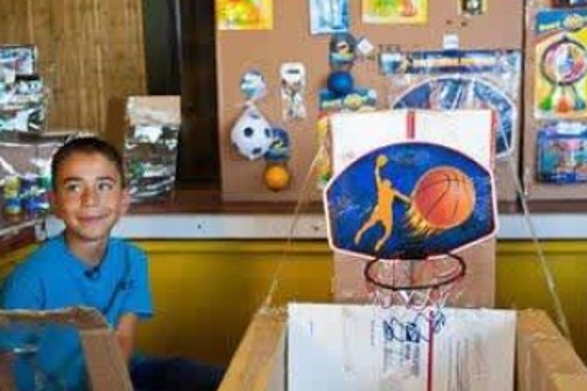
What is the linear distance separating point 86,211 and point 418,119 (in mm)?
633

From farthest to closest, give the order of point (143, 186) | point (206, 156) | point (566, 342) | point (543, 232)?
1. point (206, 156)
2. point (143, 186)
3. point (543, 232)
4. point (566, 342)

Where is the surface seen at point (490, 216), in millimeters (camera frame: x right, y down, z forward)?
(331, 35, 1305)

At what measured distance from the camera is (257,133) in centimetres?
181

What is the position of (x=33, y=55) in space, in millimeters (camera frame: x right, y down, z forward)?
(-648, -350, 1955)

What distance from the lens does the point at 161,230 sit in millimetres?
1771

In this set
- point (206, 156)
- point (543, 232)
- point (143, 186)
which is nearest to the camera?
point (543, 232)

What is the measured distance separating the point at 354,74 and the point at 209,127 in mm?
1386

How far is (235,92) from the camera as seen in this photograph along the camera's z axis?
1.83 metres

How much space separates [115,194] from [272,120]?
473mm

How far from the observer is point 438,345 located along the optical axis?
4.24 ft

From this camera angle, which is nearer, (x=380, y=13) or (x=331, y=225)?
(x=331, y=225)

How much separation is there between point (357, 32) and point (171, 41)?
4.80 feet

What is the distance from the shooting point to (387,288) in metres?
1.32

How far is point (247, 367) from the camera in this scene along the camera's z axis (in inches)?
43.5

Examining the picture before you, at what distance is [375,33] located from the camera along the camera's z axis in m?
1.76

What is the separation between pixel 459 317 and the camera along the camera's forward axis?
1292 millimetres

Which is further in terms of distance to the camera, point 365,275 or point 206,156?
point 206,156

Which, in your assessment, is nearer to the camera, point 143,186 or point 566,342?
point 566,342

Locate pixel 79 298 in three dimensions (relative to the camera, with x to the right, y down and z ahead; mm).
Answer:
(-404, 194, 1463)

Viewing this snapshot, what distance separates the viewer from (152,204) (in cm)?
191

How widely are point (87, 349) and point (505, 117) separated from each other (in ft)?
3.91

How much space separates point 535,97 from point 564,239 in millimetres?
327
